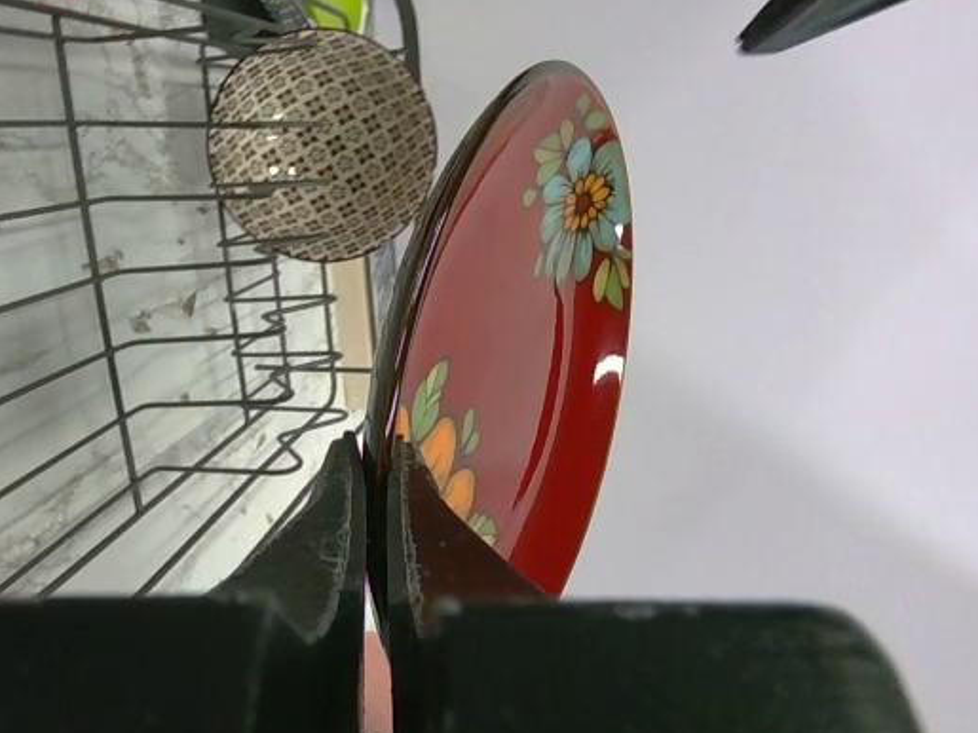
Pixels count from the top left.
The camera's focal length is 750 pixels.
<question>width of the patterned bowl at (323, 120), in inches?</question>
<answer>Looks like 4.0 in.</answer>
